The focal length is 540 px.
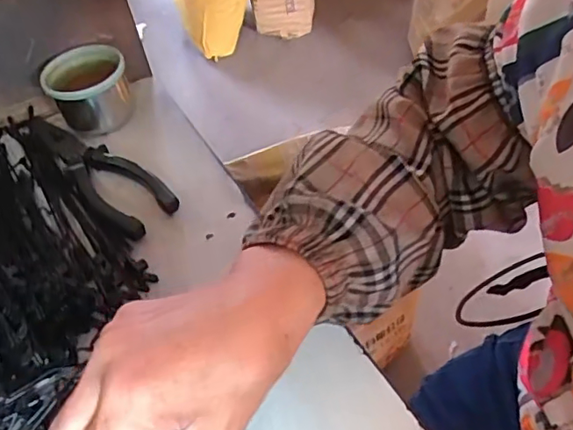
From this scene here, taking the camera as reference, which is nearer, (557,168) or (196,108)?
(557,168)

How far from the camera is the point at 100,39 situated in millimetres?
494

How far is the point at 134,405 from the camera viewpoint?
0.713 ft

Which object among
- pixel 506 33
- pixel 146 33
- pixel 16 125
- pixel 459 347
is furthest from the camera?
pixel 146 33

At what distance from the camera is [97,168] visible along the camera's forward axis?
44.4cm

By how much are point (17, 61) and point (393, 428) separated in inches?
16.37

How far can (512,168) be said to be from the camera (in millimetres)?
305

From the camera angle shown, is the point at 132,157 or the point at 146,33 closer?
the point at 132,157

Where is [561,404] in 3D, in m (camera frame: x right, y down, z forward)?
(0.168, 0.116, 0.333)

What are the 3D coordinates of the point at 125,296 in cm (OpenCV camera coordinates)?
(-10.8, 5.4, 36.0)

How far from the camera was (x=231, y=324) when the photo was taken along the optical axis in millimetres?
243

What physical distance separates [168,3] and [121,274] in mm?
2354

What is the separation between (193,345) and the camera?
9.27 inches

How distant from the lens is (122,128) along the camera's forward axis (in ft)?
1.539

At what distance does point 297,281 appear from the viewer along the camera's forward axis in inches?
10.27

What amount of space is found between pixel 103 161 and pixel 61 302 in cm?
14.9

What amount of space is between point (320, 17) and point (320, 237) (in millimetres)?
1891

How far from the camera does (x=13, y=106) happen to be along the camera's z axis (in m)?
0.489

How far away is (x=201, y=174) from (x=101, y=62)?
14.9 centimetres

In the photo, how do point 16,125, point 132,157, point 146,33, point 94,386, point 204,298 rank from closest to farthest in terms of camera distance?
point 94,386 → point 204,298 → point 132,157 → point 16,125 → point 146,33

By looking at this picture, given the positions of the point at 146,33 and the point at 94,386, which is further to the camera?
the point at 146,33

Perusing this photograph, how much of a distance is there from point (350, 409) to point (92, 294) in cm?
17.9

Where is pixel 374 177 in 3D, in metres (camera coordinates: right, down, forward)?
(0.049, -0.021, 0.299)
